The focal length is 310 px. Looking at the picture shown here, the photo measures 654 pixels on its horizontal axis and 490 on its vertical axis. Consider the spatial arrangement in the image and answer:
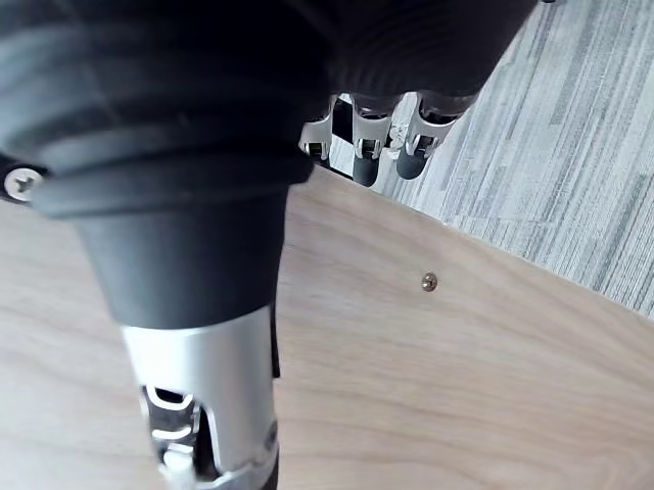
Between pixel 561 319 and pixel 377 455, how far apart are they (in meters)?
0.15

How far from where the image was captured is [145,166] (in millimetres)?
46

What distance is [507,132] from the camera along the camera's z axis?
2.937ft

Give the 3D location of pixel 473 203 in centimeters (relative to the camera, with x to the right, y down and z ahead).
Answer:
(46.9, -16.4, 93.2)

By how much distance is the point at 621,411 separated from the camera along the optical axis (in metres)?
0.23

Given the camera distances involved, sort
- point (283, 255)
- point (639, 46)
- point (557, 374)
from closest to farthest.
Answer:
point (283, 255) < point (557, 374) < point (639, 46)

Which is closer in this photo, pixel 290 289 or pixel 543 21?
pixel 290 289

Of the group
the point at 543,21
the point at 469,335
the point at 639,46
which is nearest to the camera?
the point at 469,335

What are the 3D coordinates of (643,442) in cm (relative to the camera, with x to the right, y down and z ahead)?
(26.7, 15.3, 24.1)

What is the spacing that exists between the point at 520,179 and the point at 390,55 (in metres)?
0.93

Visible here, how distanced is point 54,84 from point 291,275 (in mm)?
102

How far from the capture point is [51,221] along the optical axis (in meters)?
0.10

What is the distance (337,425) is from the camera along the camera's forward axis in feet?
0.48

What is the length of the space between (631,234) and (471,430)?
25.93 inches

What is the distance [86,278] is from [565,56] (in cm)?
113.6

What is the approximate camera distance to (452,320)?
0.548ft

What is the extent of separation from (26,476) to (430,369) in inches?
6.89

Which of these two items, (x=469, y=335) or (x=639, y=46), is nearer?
(x=469, y=335)

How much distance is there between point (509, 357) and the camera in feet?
0.60

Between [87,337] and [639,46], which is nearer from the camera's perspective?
[87,337]

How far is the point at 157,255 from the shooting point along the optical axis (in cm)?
5.1

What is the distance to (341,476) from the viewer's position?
0.15 metres

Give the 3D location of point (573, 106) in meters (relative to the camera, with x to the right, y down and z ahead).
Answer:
(0.624, -0.371, 0.741)
